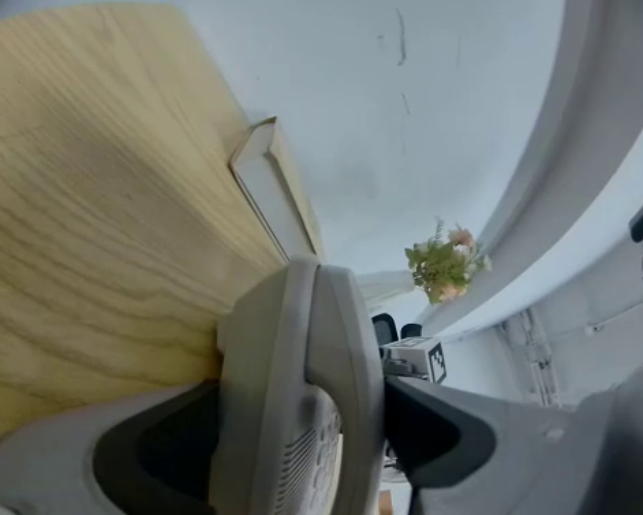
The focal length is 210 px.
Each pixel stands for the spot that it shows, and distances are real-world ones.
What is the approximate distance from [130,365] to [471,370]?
3.631 m

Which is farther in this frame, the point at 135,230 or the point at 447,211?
the point at 447,211

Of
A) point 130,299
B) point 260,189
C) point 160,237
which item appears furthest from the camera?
point 260,189

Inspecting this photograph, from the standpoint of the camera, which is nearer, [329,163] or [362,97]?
[362,97]

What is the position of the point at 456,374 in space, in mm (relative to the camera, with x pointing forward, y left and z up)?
(2425, -1996, -1650)

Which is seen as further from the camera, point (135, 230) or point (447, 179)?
point (447, 179)

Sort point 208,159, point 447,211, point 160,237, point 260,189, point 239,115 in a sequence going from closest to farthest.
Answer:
1. point 160,237
2. point 208,159
3. point 260,189
4. point 239,115
5. point 447,211

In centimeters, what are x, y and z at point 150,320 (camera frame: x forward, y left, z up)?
(7.3, 7.7, -2.7)

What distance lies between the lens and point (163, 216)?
95mm

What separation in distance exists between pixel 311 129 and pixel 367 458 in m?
0.388

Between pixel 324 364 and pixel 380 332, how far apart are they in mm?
1166

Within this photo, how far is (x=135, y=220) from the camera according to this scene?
7.7 cm

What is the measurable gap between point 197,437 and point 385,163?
46.3cm

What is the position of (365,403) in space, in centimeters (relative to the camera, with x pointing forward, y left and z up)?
(6.0, -1.6, -4.9)

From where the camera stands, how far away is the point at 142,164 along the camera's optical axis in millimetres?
85

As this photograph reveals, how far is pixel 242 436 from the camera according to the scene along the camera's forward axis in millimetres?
57

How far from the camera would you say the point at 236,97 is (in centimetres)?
25.0

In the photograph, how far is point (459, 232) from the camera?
1.232 feet

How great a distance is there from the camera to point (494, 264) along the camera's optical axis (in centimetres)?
79.7

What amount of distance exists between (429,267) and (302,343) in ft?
1.353

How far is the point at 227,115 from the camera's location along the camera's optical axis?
21.0cm

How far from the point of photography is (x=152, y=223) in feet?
0.285

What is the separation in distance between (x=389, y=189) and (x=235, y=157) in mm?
357
